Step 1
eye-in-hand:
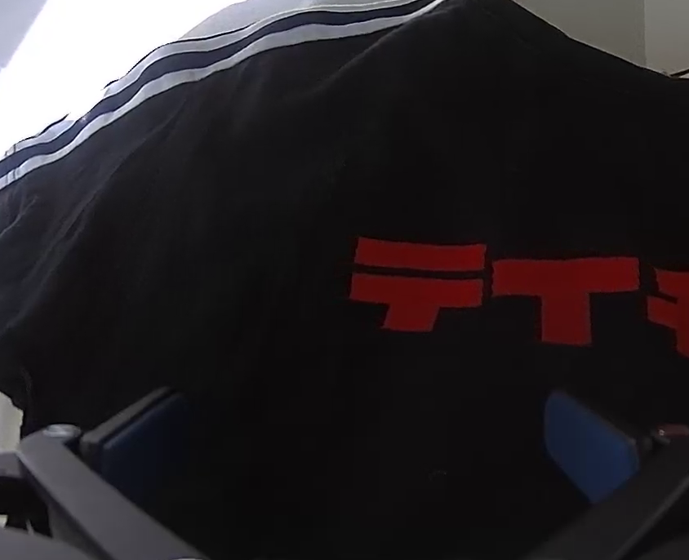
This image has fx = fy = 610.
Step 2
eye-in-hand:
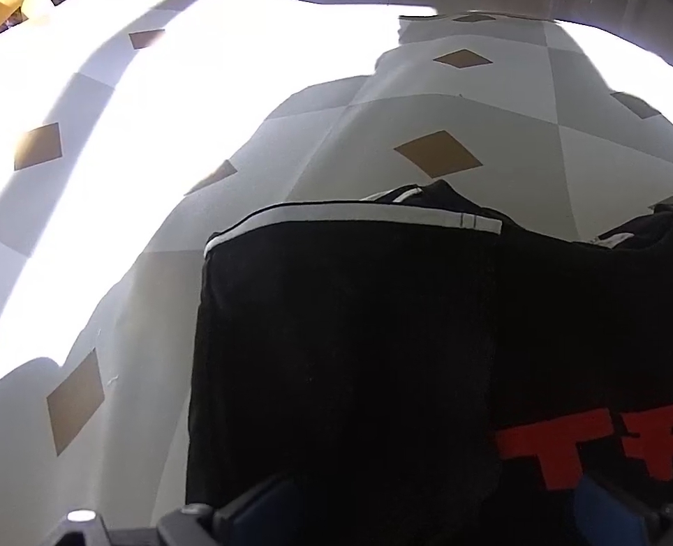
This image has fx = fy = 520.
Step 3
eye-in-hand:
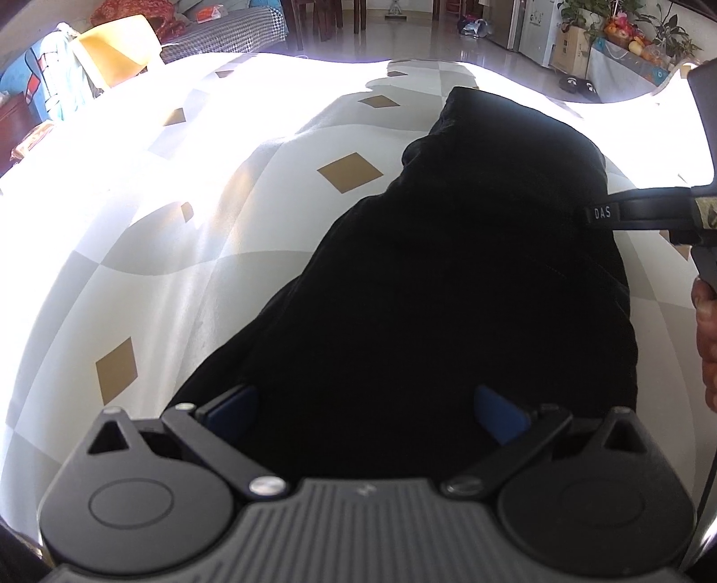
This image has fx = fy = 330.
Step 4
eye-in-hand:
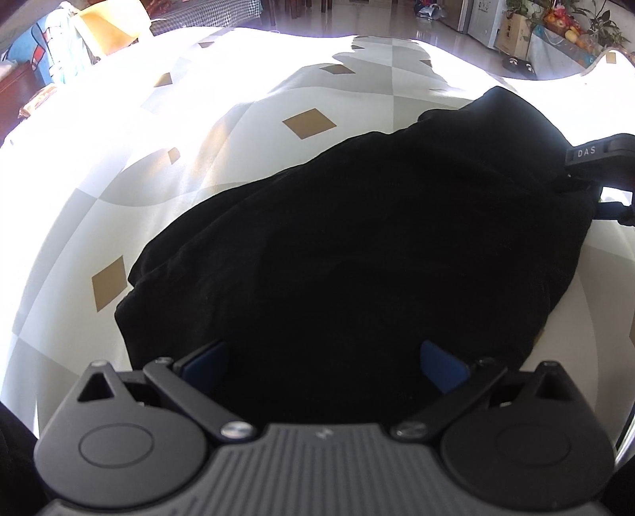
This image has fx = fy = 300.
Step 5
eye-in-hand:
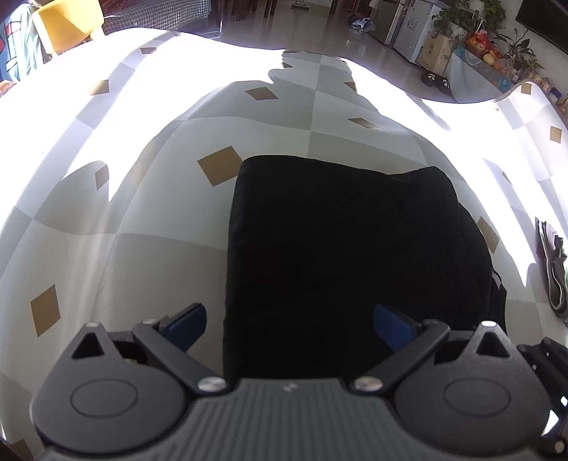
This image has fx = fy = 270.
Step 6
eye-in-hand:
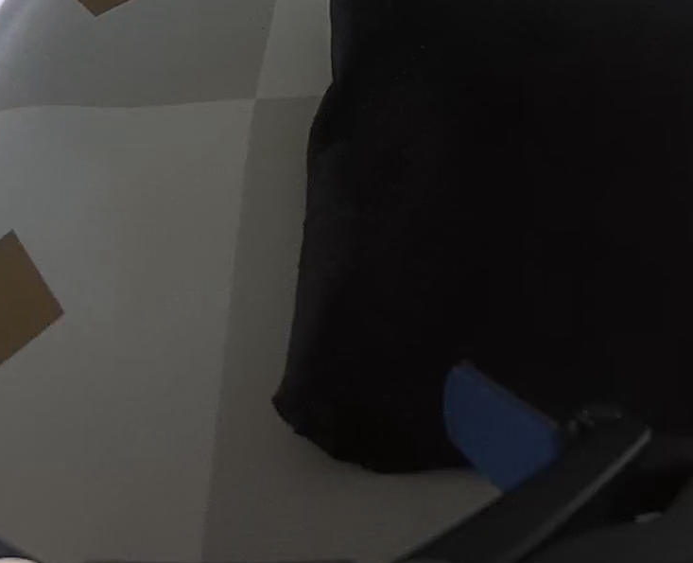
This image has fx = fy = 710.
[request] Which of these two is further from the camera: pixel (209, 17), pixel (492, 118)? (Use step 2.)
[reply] pixel (209, 17)
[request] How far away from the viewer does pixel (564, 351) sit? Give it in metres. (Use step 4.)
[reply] roughly 0.157 meters
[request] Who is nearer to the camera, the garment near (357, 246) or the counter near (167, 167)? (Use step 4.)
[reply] the garment
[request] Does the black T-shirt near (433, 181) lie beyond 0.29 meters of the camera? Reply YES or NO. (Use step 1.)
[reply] NO
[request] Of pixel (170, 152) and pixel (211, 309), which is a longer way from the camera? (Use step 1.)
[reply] pixel (170, 152)
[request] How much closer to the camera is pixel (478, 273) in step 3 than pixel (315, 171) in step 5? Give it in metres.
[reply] 0.058 meters
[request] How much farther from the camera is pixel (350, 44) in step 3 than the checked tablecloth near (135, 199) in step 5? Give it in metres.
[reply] 1.834 meters
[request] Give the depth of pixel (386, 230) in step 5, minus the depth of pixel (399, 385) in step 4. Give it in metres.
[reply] 0.073 meters
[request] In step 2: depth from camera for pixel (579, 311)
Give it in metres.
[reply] roughly 0.207 meters
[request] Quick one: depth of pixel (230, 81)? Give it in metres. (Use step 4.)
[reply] roughly 0.427 meters
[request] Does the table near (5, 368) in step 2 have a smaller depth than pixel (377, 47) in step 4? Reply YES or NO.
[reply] YES
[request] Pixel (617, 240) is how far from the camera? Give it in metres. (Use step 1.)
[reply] roughly 0.181 meters
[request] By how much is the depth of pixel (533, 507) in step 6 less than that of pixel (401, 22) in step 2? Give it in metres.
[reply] 0.537 meters
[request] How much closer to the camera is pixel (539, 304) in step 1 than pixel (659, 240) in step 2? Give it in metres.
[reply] 0.057 meters
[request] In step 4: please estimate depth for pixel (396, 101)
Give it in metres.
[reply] roughly 0.302 meters
